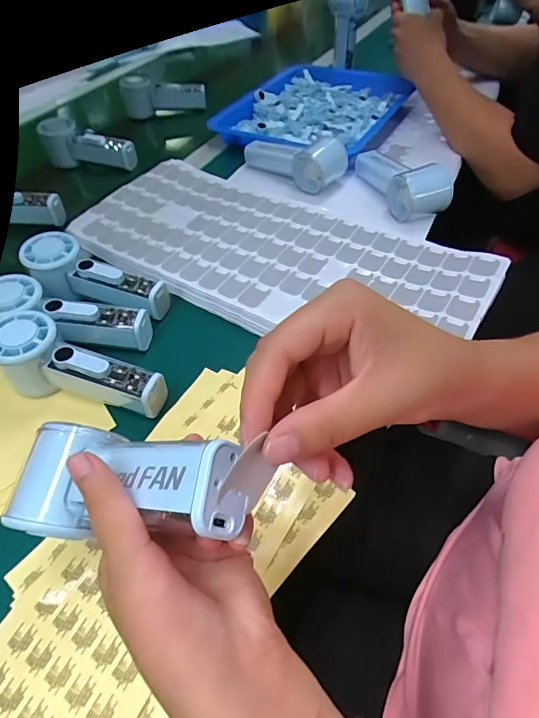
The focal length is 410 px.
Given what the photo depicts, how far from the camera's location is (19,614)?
26.3 centimetres

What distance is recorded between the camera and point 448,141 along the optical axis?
64.4 cm

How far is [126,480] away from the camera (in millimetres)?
196

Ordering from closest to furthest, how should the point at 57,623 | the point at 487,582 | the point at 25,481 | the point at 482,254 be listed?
the point at 25,481 → the point at 57,623 → the point at 487,582 → the point at 482,254

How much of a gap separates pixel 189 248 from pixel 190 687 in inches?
16.27

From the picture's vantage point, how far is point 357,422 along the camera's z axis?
168mm

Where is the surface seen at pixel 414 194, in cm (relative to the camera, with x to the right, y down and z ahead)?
(17.4, -19.7, 49.1)

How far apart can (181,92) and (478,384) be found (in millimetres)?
859

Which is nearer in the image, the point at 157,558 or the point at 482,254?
the point at 157,558

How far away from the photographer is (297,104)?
0.75m

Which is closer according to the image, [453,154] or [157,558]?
[157,558]

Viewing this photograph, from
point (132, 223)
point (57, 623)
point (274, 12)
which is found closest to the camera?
point (57, 623)

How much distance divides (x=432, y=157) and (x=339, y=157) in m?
0.17

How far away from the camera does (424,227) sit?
1.702 ft

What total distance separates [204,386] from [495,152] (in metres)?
0.64

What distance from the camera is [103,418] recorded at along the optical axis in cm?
35.4

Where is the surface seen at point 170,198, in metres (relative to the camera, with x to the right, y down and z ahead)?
(-0.134, -0.218, 0.559)

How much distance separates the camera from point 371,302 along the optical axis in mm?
184

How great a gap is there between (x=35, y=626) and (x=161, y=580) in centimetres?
16.1

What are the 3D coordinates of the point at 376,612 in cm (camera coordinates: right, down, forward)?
(9.6, 22.8, 37.0)

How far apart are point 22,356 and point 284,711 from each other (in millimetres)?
309

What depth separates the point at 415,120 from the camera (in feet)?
2.36

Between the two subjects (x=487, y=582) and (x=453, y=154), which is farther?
(x=453, y=154)
